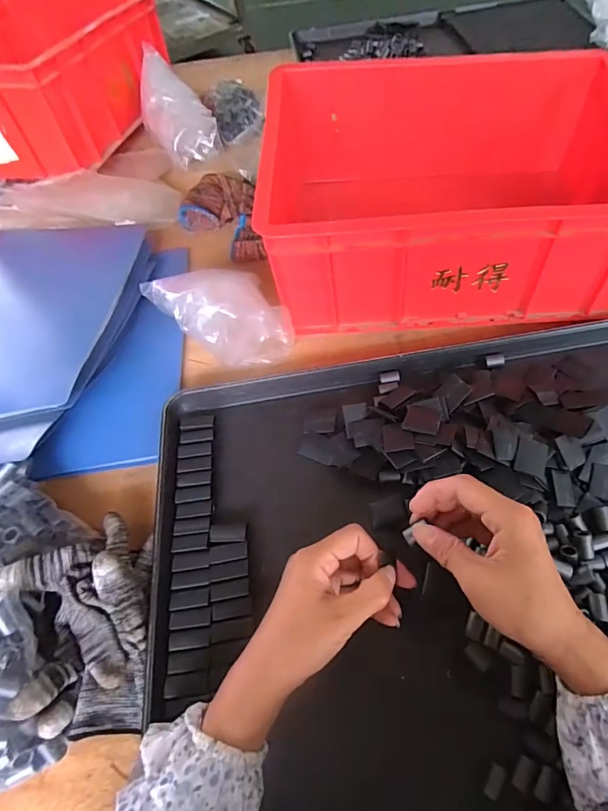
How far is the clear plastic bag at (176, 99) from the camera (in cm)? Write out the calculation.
Edge pixels: (142, 48), (222, 148)
True span ≈ 19.4 cm
Span in the image = √((222 - 142)² + (148 - 48)²) = 128 px
Focal length ≈ 460 px
Depth = focal length · true span / span in the image = 460 · 19.4 / 128 = 69.7 cm
